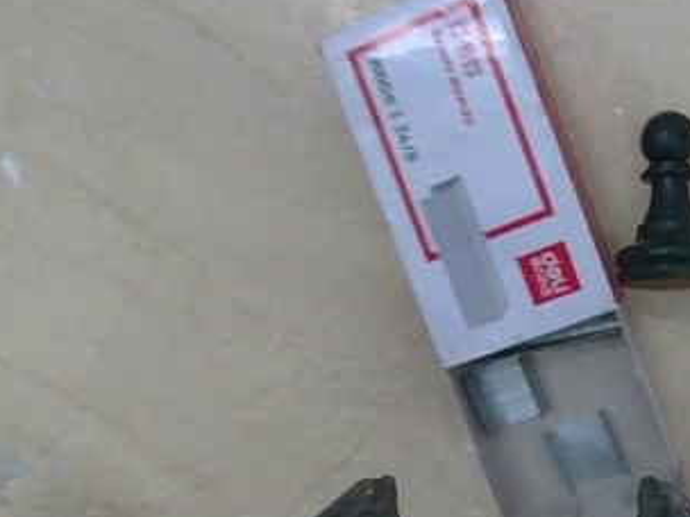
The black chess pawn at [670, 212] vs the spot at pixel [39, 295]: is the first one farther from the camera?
No.

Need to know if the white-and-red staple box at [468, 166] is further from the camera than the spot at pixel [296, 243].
No.

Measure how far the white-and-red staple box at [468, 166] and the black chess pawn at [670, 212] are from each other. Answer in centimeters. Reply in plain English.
Roughly 3.9 centimetres.

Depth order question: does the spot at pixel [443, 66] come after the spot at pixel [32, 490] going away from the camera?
No.

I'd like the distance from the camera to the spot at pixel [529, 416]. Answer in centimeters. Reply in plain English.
Around 20.2 centimetres.

